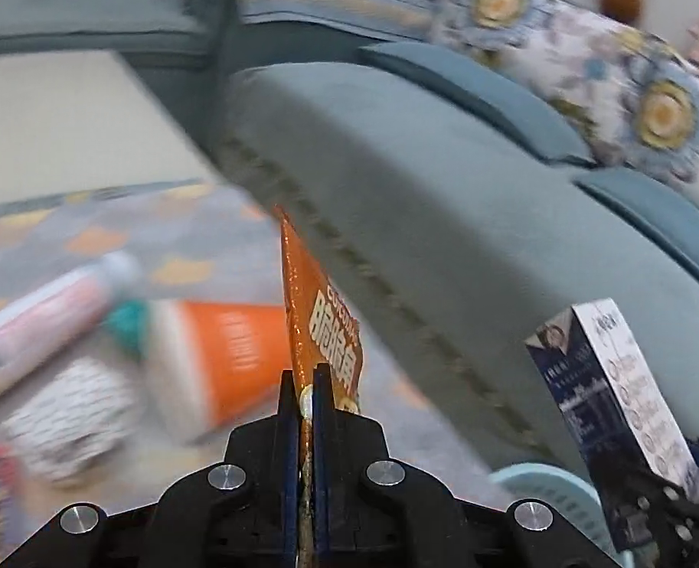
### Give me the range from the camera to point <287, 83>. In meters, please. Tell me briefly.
From the lens, point <287, 83> is about 0.952 meters away.

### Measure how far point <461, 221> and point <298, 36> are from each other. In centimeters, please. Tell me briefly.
Between point <461, 221> and point <298, 36>, the distance is 71.3 centimeters.

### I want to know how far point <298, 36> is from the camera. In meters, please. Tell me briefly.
The range from the camera to point <298, 36> is 1.068 meters.

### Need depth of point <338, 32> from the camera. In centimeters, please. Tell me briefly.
Relative to the camera, point <338, 32> sits at a depth of 112.1 centimeters.

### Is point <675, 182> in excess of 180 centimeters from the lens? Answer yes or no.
No

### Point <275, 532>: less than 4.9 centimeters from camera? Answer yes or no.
No

